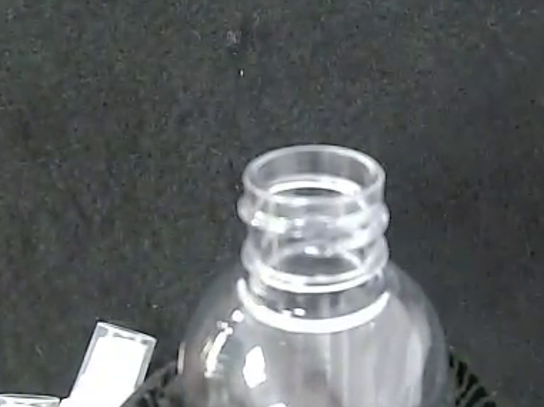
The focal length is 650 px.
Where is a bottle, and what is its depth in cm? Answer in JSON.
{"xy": [314, 350], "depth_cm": 10.7}
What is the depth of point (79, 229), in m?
0.206
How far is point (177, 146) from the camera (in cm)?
20.4
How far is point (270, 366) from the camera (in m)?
0.109
